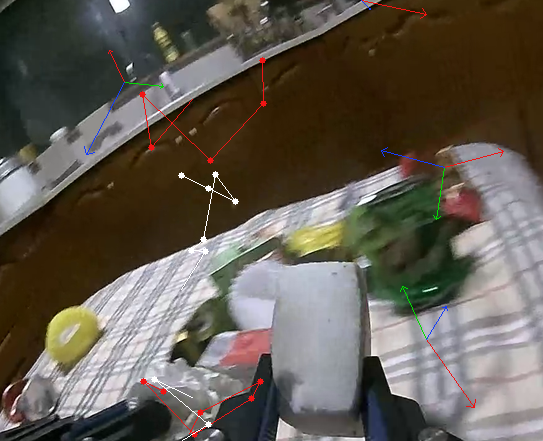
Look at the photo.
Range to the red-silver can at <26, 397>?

Approx. 36.0 centimetres

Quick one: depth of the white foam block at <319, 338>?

Approx. 10.8 centimetres

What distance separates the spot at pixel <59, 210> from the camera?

Approx. 128.8 centimetres

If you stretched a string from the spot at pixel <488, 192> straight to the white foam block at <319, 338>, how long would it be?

Approx. 24.6 centimetres

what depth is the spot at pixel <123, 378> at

Approx. 37.0 centimetres

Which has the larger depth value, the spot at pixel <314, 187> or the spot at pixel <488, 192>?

The spot at pixel <314, 187>

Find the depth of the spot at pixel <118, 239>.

Approx. 136.6 centimetres

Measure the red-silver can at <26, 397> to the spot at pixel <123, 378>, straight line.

Approx. 14.6 centimetres

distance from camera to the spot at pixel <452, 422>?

Approx. 14.4 centimetres

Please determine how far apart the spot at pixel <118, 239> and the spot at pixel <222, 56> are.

Approx. 94.6 centimetres

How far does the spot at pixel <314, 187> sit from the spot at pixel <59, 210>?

Approx. 99.8 centimetres

